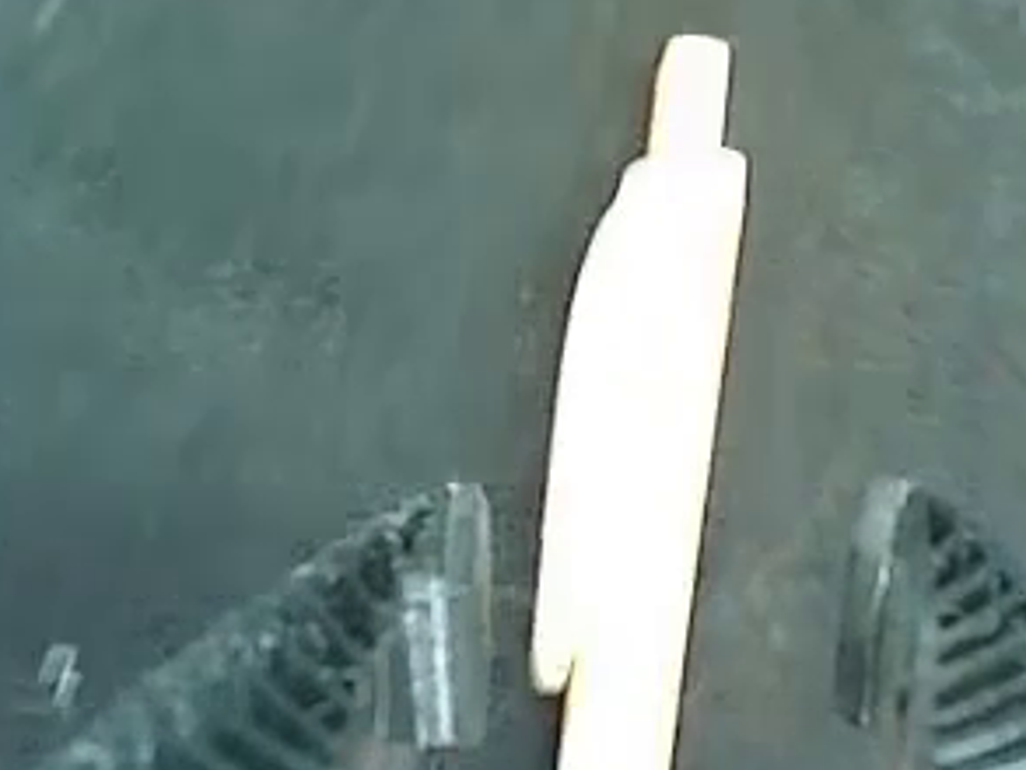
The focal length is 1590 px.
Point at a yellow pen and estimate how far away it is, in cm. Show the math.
Position in the image: (625, 351)
Edges: (536, 585), (692, 605)
Size in pixels = √((692 - 536)² + (605 - 585)²) = 157 px
True size ≈ 1.6 cm
Distance = focal length · true size / size in pixels = 1590 · 1.6 / 157 = 16.2 cm
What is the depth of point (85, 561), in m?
0.170
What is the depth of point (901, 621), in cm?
11.3
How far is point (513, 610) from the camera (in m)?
0.173
